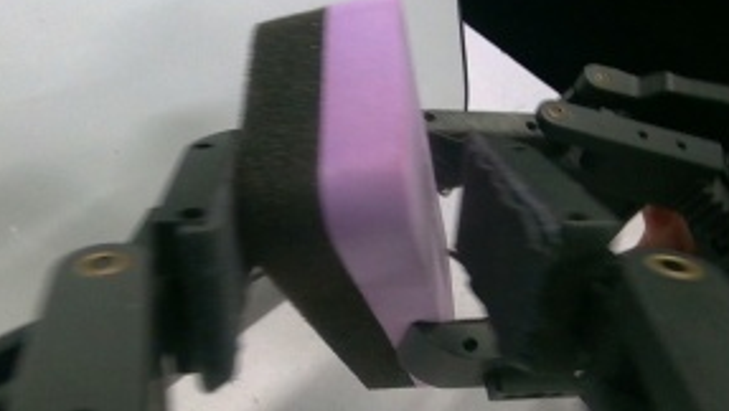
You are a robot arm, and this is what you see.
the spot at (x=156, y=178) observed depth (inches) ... 7
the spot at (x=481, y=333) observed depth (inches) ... 5
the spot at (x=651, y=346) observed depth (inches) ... 3
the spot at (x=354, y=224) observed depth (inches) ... 4
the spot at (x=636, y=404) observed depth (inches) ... 3
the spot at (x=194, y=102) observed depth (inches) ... 7
